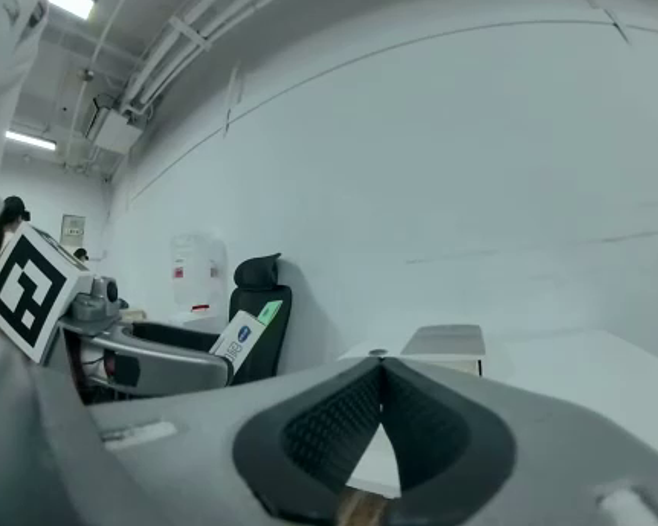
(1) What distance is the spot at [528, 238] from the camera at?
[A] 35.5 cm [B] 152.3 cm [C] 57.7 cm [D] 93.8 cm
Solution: C
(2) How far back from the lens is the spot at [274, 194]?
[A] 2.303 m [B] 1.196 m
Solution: B
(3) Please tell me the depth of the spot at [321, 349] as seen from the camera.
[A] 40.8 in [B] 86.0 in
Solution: A
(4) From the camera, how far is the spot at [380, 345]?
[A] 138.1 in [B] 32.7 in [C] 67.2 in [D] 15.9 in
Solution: B
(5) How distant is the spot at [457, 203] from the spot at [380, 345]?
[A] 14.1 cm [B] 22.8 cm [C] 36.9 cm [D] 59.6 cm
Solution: D
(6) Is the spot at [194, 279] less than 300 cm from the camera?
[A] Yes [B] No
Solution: A
